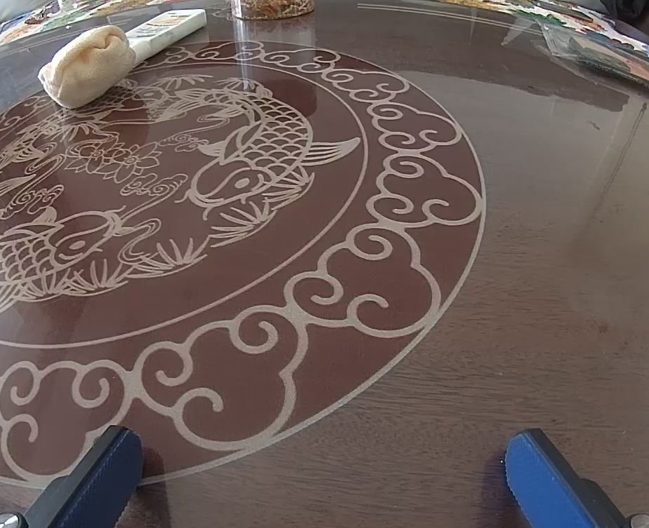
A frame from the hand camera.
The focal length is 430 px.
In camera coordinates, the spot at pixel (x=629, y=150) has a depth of 22.7 centimetres.
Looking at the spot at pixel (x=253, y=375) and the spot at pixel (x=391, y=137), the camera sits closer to the spot at pixel (x=253, y=375).
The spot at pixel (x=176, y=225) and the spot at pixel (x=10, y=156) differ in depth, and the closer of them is the spot at pixel (x=176, y=225).
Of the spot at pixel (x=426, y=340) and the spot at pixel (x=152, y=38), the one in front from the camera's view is the spot at pixel (x=426, y=340).
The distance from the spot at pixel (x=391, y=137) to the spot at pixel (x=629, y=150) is 16.8 centimetres.
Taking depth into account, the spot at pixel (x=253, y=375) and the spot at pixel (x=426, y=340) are 5.5 centimetres apart.
